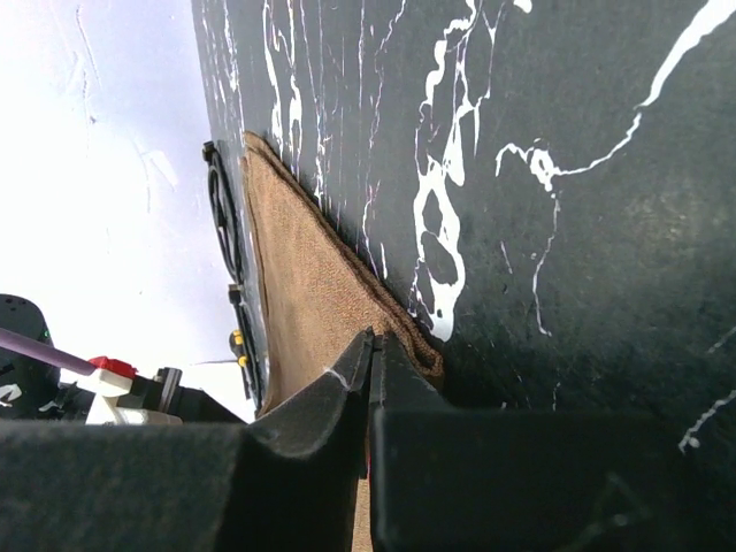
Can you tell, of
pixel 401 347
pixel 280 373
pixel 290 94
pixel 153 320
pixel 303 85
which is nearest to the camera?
pixel 401 347

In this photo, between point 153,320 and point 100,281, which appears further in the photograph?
point 153,320

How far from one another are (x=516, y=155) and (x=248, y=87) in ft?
0.89

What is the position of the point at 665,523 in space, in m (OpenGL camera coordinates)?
(0.018, -0.015, -0.028)

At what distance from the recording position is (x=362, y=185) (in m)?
0.16

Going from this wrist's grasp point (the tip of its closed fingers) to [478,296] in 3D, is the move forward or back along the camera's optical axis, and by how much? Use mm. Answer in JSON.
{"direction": "back", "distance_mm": 45}

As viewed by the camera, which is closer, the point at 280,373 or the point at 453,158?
the point at 453,158

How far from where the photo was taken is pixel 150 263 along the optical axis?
2.293 ft

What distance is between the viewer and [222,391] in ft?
2.83

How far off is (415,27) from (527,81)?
0.132 feet

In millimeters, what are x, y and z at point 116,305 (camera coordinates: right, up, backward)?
(-348, -41, -713)

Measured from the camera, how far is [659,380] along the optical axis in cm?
6.4

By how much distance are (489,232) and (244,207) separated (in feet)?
1.23

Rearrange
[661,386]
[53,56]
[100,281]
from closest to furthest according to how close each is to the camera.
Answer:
[661,386] < [53,56] < [100,281]

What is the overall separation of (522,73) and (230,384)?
2.812 feet

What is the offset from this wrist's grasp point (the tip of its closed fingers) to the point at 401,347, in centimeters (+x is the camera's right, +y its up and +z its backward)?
(0.7, 0.1, 2.4)

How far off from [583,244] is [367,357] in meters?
0.06

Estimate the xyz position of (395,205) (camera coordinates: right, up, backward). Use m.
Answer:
(0.008, 0.019, -0.136)

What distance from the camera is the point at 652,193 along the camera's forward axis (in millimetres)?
59

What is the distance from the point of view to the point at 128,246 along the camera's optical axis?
2.217 feet

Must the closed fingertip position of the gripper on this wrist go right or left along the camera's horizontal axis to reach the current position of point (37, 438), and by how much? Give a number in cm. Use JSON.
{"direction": "left", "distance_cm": 2.4}

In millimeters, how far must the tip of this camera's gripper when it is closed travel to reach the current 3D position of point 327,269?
57

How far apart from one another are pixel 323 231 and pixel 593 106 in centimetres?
14.1

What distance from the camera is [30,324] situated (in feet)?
0.94

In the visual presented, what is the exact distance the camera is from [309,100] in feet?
0.64

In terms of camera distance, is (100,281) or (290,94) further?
(100,281)

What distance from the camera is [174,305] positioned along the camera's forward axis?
74.4 centimetres
